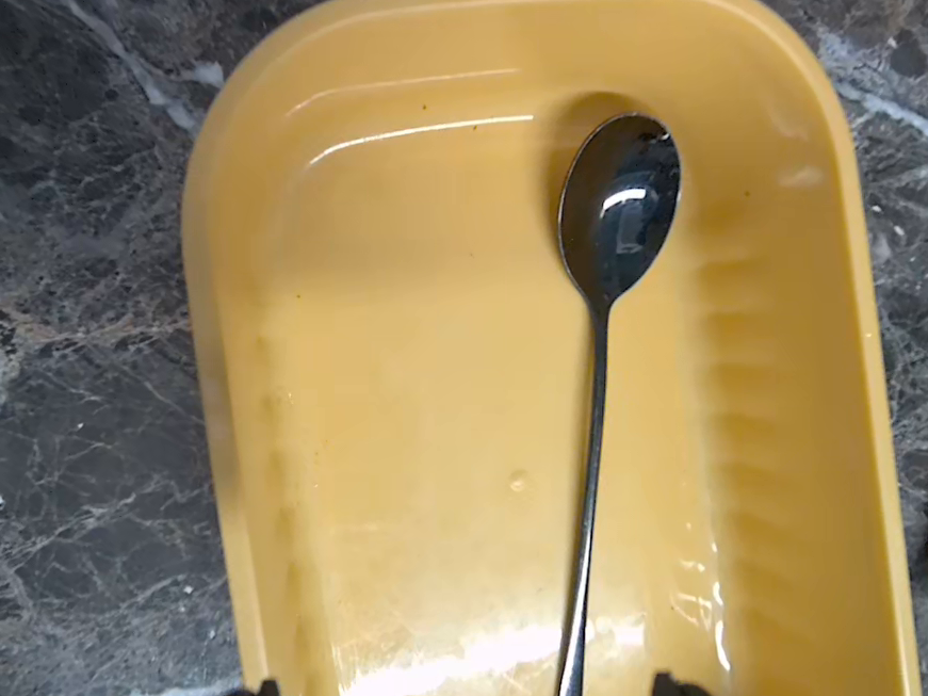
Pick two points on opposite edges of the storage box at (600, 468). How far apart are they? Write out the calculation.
Real size ≈ 16.6 cm
Opposite edges: (219, 515), (890, 434)
Size in pixels = sqrt((890 - 219)^2 + (515 - 434)^2) = 676 px
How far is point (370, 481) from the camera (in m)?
0.22
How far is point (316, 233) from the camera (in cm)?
21.4
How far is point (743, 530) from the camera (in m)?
0.24
